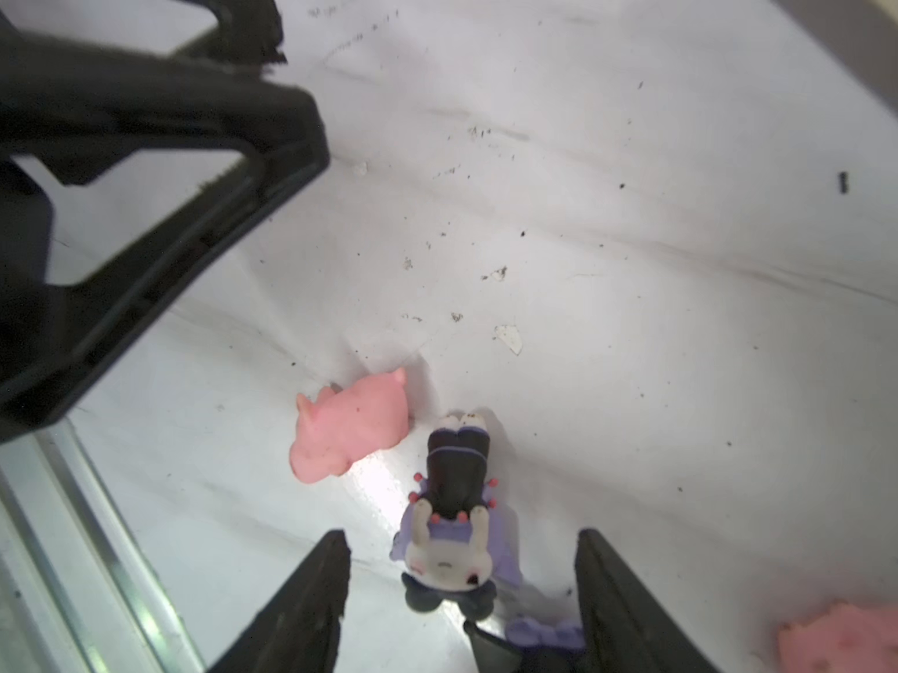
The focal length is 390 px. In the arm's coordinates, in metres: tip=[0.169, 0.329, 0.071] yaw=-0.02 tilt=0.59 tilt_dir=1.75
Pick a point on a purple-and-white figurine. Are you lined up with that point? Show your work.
Purple-and-white figurine: at (456, 537)
Spot straight below the gripper: (466, 510)
Error right in the picture ≈ -0.003 m
Error up in the picture ≈ -0.007 m
Picture right, in the arm's axes = (cos(yaw), sin(yaw)) = (cos(-0.02), sin(-0.02)) = (1.000, -0.020)
Picture up, in the arm's axes = (-sin(yaw), cos(yaw)) = (0.020, 1.000)
Move = error right × picture right + error up × picture up = -0.003 × (1.000, -0.020) + (-0.007) × (0.020, 1.000) = (-0.003, -0.007) m
New position = tip + move = (0.169, 0.329) + (-0.003, -0.007) = (0.166, 0.322) m
Length of the move = √((-0.003)² + (-0.007)²) = 0.008 m
Lined up (within 0.02 m)? 0.008 < 0.02, so yes
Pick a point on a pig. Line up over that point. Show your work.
Pig: at (347, 428)
Spot straight below the gripper: (466, 510)
Error right in the picture ≈ -0.041 m
Error up in the picture ≈ 0.023 m
Picture right, in the arm's axes = (cos(yaw), sin(yaw)) = (cos(-0.02), sin(-0.02)) = (1.000, -0.020)
Picture up, in the arm's axes = (-sin(yaw), cos(yaw)) = (0.020, 1.000)
Move = error right × picture right + error up × picture up = -0.041 × (1.000, -0.020) + 0.023 × (0.020, 1.000) = (-0.041, 0.024) m
New position = tip + move = (0.169, 0.329) + (-0.041, 0.024) = (0.128, 0.353) m
Length of the move = √((-0.041)² + 0.024²) = 0.048 m
Already lined up (within 0.02 m)? 0.048 ≥ 0.02, so no
